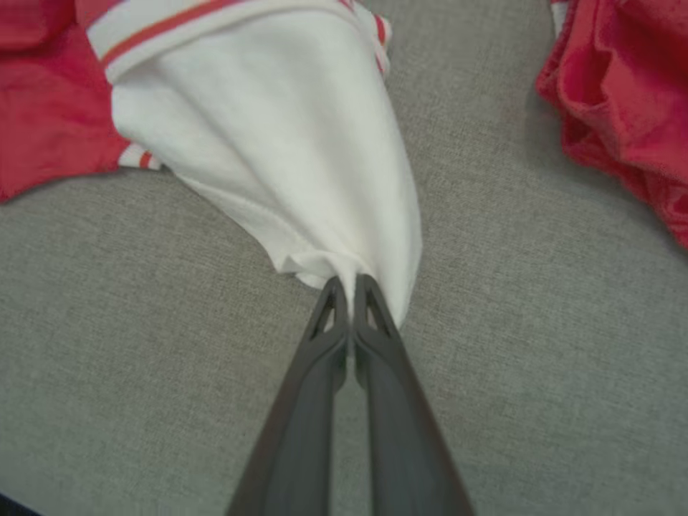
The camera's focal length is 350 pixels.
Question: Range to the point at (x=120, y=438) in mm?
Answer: Approximately 130 millimetres.

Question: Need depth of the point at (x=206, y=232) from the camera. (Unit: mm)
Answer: 140 millimetres from the camera.

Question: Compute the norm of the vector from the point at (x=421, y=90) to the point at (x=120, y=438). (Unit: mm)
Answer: ~182 millimetres

